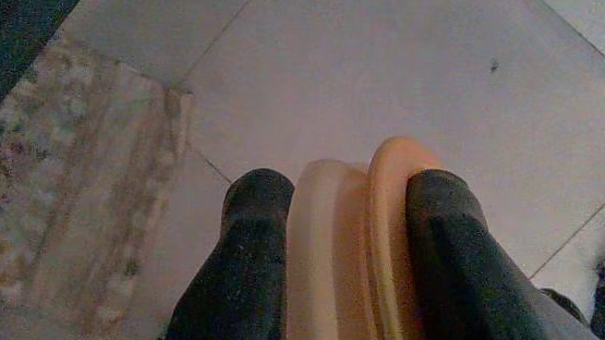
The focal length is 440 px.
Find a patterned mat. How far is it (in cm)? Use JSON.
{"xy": [58, 187], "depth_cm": 63.1}
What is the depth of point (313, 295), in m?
0.08
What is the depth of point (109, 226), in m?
0.64
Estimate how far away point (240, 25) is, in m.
0.63
